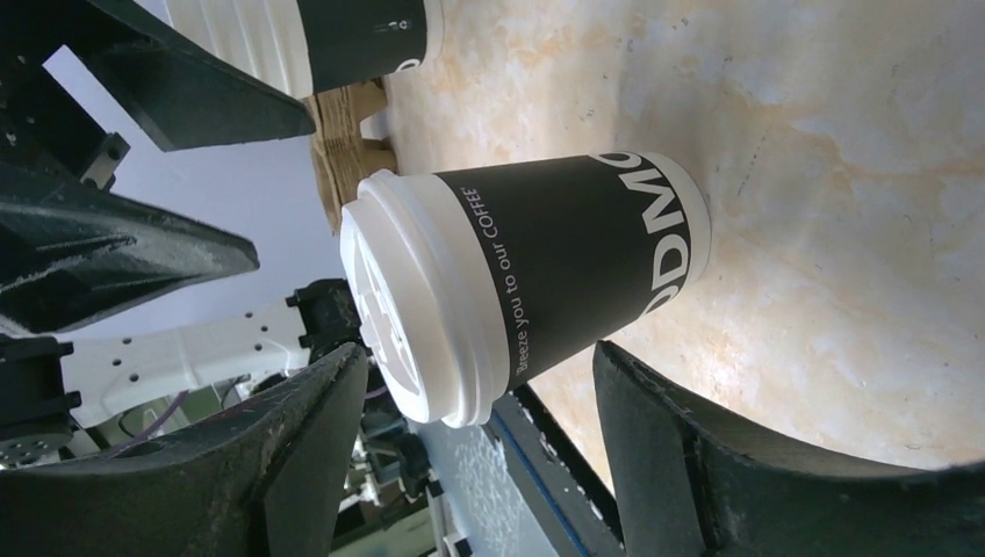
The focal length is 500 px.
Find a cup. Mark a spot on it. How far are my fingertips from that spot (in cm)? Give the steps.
Where the fingertips would meet: pixel (479, 351), depth ~ 14.9 cm
Cup: pixel (511, 258), depth ~ 14.6 cm
Forward = object depth - fingertip depth = 14.6 - 14.9 = -0.3 cm
Right of the fingertips ~ 0.9 cm
Down from the fingertips ~ -2.7 cm
Total distance = sqrt(forward**2 + right**2 + down**2) = sqrt((-0.3)**2 + 0.9**2 + (-2.7)**2) = 2.9 cm
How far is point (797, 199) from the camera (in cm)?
15.2
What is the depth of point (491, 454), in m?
0.537
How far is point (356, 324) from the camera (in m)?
0.533
